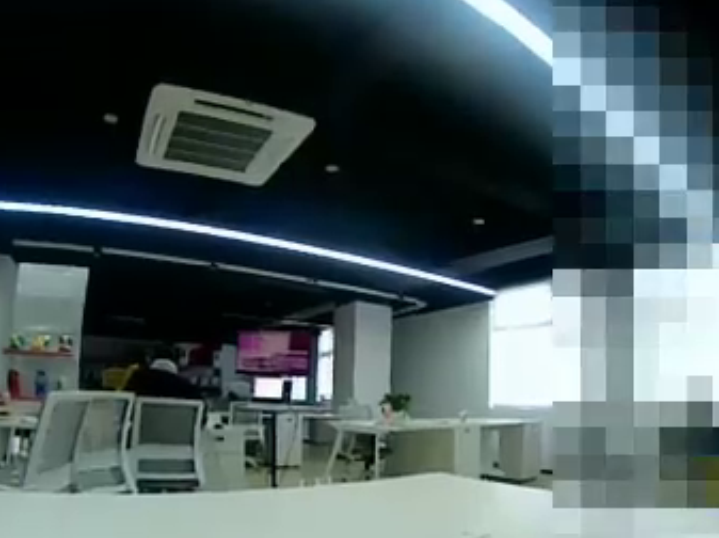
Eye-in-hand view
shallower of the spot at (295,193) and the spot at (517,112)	the spot at (517,112)
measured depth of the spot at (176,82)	197 centimeters
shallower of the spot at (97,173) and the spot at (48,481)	the spot at (48,481)
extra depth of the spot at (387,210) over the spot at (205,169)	118 centimeters
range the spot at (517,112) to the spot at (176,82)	192 centimeters
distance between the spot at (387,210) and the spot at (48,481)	330 centimeters
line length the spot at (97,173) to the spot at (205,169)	106 centimeters
